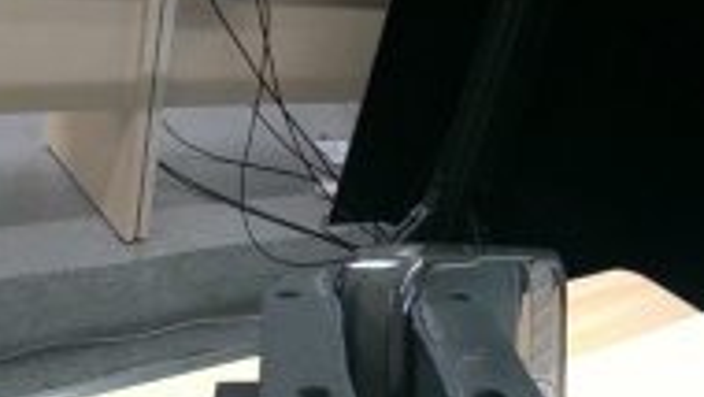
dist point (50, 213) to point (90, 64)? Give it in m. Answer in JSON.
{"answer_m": 0.46}

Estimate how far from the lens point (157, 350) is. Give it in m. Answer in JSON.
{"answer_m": 1.52}

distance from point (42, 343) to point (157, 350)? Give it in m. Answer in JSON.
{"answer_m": 0.21}

